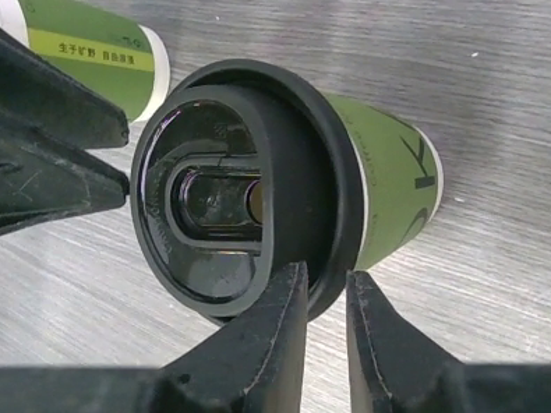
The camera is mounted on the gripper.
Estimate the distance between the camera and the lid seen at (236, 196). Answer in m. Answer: Estimated at 0.167 m.
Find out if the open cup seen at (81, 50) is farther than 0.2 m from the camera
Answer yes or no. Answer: Yes
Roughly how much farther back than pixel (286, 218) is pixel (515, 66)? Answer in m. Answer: Pixel (515, 66) sits 0.077 m further back.
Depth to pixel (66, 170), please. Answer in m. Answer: The camera is 0.184 m from pixel (66, 170).
